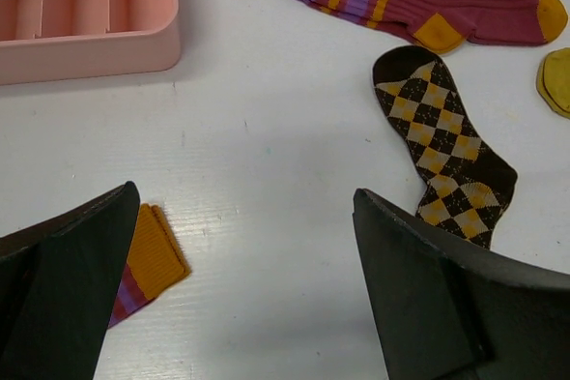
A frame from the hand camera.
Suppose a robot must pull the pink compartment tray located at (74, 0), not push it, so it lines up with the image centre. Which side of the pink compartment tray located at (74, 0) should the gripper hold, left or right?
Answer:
right
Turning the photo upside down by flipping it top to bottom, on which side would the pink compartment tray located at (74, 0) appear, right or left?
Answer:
left
